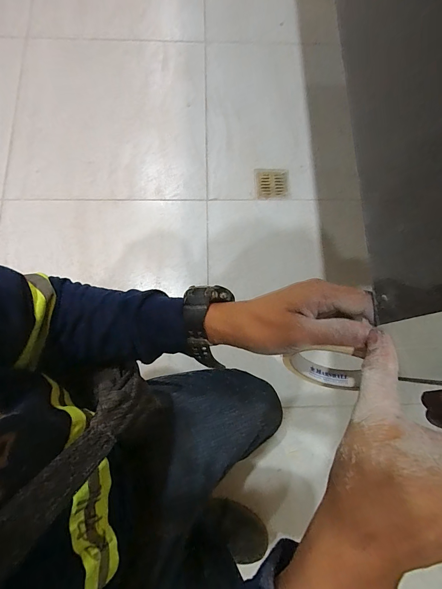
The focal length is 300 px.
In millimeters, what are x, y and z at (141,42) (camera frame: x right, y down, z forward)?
(-283, -891, 1051)

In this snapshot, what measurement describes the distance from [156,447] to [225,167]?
31.46 inches

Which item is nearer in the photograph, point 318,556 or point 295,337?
point 318,556

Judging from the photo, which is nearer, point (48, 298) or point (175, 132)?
point (48, 298)

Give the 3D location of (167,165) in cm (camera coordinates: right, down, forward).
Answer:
(-16.6, -40.5, 93.0)

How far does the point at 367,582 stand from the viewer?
16.9 centimetres

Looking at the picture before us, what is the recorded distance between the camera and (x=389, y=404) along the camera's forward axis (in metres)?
0.189

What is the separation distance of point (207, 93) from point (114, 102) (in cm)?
31.6

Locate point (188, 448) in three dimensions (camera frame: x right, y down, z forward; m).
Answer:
(-0.051, 0.242, 0.468)

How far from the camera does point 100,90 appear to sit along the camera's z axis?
39.60 inches

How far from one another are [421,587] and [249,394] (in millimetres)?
682

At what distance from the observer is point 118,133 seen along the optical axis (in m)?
0.964

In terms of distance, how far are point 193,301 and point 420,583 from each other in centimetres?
95.3

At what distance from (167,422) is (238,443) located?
133 mm

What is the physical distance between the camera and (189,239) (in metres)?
0.886

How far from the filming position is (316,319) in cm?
25.0

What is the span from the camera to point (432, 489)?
0.506 ft

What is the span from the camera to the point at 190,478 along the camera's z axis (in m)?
0.447

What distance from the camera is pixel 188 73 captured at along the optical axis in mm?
1012

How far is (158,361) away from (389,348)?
0.667m

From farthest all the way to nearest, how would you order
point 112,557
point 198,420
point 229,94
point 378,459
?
point 229,94 > point 198,420 > point 112,557 > point 378,459

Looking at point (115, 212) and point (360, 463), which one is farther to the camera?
point (115, 212)

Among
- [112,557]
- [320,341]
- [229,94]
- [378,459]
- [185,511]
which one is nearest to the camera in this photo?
[378,459]
